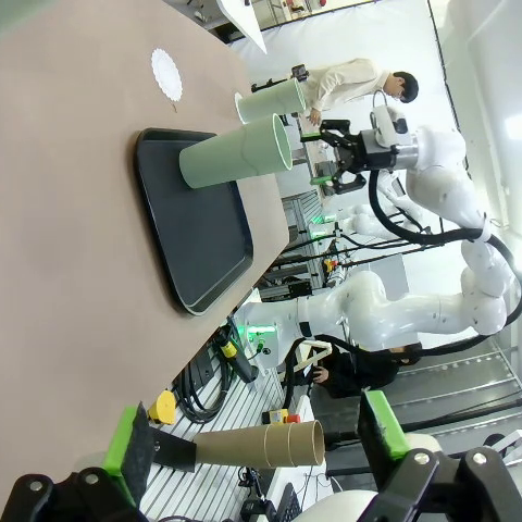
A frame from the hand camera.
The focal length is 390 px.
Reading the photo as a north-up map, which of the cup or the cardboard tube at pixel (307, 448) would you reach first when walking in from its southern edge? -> the cardboard tube
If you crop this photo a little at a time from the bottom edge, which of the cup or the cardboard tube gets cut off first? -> the cardboard tube
